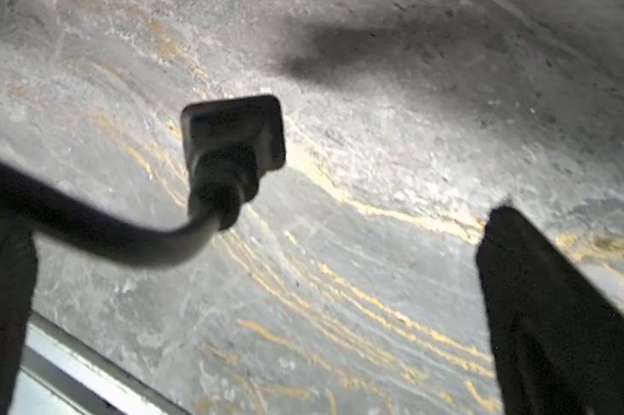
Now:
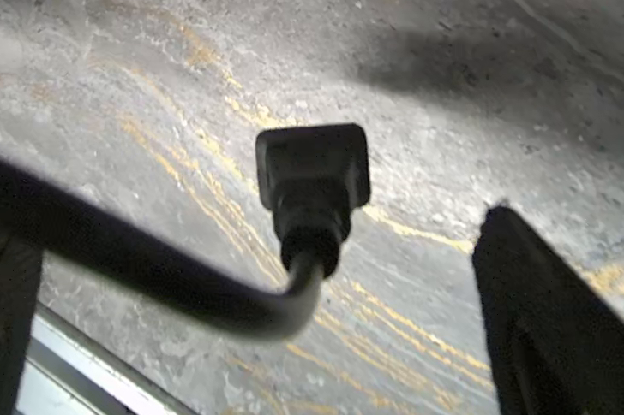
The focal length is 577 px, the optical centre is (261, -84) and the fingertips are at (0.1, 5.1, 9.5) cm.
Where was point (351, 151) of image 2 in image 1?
[264, 117]
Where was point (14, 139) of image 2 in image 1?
out of view
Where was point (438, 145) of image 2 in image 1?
[397, 124]
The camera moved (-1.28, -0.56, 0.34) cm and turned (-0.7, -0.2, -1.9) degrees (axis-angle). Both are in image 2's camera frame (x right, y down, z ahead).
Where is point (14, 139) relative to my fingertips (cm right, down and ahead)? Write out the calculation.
Same point in image 1: out of view, so can't triangulate
Depth ≈ 24.1 cm
Right of the camera ≈ -10.3 cm
Down from the camera ≈ 8.7 cm
Offset = (right, down, depth) - fingertips = (-10.3, 8.7, 24.1) - (0.1, 5.1, 9.5) = (-10.4, 3.6, 14.6) cm
Would the fingertips close on that exact spot? no
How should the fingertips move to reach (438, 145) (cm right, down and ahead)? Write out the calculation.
Same point in image 1: (397, 124)
Lens distortion: small
With the camera's turn undone = (397, 124) rotated by (0.7, 0.2, 1.9) degrees = (392, 121)
Disparity in x = 392 - 438 = -46 px
Pixels from centre = 392 - 261 = 131 px
Depth = (focal length · move right - pixels from centre · move ahead) / disparity = (577 · (-1.28) - 131 · 0.34) / (-46) = (-738.56 - 44.54) / (-46) = -783.1 / (-46) = 17.0 cm
Right of the camera ≈ 5.2 cm
Down from the camera ≈ 6.3 cm
Offset = (right, down, depth) - fingertips = (5.2, 6.3, 17.0) - (0.1, 5.1, 9.5) = (5.1, 1.2, 7.5) cm
Would the fingertips close on that exact spot? no
